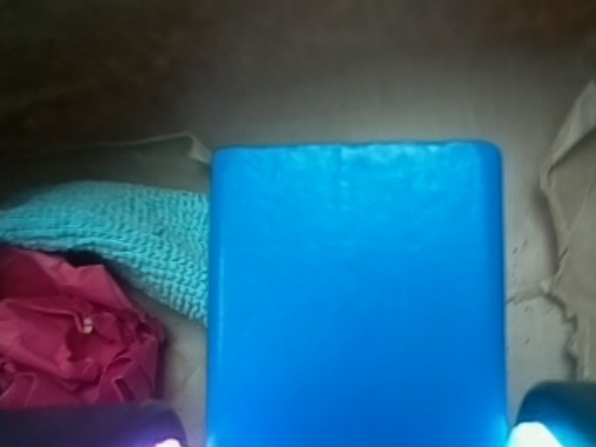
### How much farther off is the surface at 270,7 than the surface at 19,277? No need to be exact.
around 27 mm

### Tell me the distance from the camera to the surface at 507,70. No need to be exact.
around 179 mm

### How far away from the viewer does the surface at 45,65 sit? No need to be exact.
around 162 mm

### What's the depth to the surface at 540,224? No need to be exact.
around 171 mm

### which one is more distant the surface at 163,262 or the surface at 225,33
the surface at 225,33

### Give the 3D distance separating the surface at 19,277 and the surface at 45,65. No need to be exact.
around 65 mm

